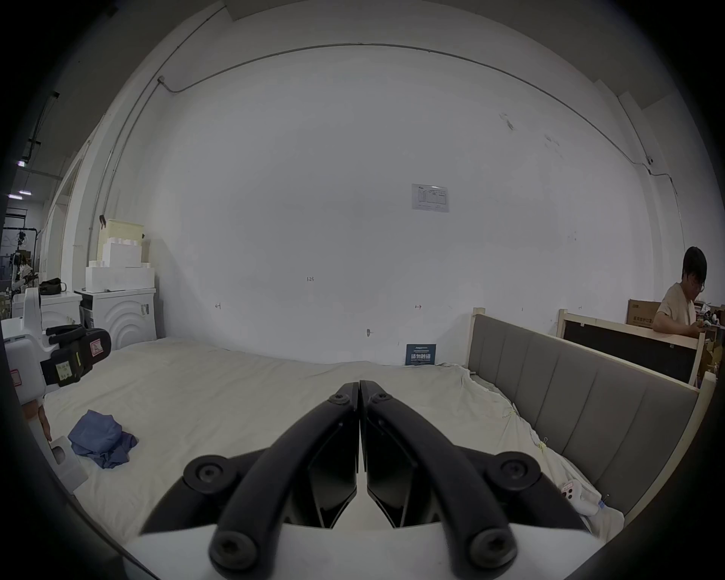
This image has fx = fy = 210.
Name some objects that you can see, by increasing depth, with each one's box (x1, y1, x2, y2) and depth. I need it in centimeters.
white paper notice: [412, 184, 449, 213]; 114.6 cm
dark blue sign: [405, 344, 436, 366]; 118.4 cm

